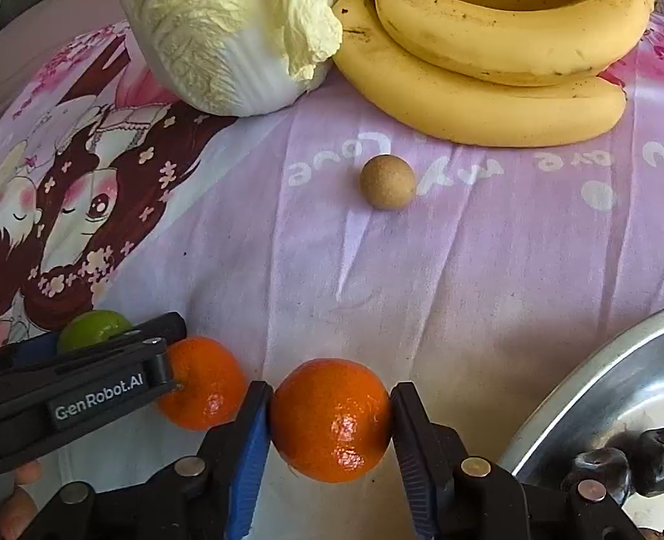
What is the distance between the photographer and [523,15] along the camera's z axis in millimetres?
139

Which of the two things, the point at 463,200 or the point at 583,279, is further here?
the point at 463,200

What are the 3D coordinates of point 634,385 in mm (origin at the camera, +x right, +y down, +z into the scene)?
(117, 43, 115)

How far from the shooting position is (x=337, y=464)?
96 mm

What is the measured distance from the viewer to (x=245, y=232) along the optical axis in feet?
0.639

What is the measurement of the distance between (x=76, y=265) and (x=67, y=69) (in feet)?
1.050

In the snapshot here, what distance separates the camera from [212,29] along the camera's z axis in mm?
143

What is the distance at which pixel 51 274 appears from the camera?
0.757ft

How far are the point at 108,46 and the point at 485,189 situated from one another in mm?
438

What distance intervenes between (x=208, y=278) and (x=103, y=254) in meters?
0.089

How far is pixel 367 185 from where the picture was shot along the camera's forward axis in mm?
173

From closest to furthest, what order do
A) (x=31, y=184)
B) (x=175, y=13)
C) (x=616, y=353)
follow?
(x=616, y=353), (x=175, y=13), (x=31, y=184)

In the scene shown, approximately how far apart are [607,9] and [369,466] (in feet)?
0.743

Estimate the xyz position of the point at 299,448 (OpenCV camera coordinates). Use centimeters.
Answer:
(-0.9, 4.8, 9.8)

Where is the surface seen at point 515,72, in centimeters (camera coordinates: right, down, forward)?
(8.2, -8.9, 14.8)

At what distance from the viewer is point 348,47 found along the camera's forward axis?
17.4 cm

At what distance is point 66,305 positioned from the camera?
0.703ft

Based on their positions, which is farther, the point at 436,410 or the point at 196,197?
the point at 196,197

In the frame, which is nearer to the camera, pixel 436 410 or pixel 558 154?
pixel 436 410

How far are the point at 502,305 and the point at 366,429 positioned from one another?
0.276 feet

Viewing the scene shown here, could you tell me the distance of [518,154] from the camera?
0.179m

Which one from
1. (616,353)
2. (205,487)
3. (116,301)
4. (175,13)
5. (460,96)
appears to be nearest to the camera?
(205,487)

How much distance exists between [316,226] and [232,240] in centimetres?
4.4
